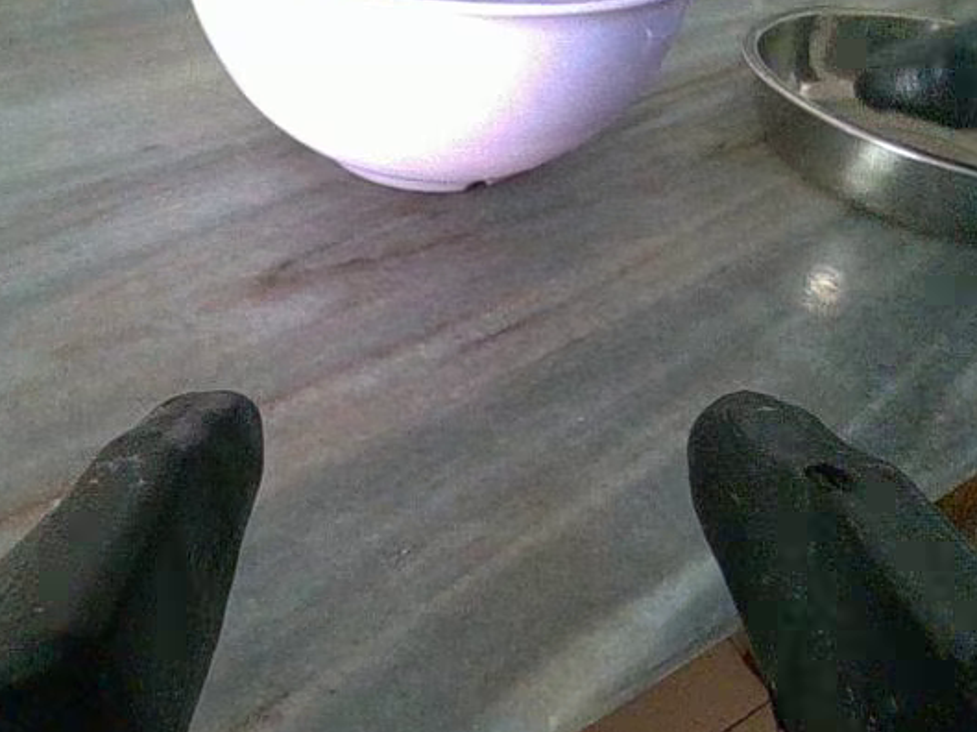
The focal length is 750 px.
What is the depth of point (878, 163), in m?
0.210
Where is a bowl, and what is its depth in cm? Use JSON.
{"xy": [429, 69], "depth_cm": 15.9}
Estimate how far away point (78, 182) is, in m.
0.208
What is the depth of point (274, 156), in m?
0.225
